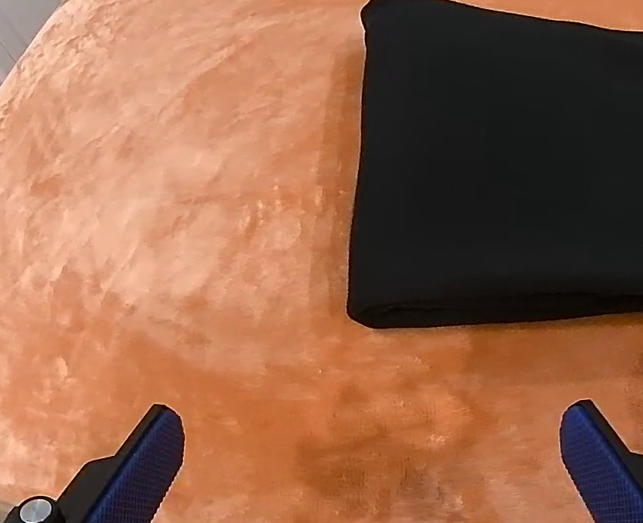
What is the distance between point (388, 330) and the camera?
0.233m

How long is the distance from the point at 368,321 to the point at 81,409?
18.0 centimetres

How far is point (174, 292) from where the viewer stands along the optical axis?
275 mm

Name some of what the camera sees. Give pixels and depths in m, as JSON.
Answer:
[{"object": "black pants", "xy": [591, 168], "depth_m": 0.193}, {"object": "orange plush bed cover", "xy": [185, 191], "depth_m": 0.316}]

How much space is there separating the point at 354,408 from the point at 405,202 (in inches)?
3.87

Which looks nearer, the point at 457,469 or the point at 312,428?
the point at 457,469

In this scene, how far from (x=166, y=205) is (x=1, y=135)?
12.15 inches

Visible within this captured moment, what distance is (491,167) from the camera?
20.4 centimetres

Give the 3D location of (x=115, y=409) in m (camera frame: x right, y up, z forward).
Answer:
(-0.120, -0.083, 0.247)

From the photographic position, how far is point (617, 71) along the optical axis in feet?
0.714

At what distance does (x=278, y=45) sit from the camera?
0.382 m

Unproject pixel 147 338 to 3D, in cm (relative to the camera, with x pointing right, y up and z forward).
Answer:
(-10.3, -4.4, 26.5)

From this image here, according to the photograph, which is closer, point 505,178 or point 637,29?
point 505,178

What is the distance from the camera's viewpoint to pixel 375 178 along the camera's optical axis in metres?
0.216

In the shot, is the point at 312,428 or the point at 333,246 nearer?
the point at 312,428

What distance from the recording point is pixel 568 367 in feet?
0.659

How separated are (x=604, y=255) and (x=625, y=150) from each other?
63 mm

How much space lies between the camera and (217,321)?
25.9 centimetres
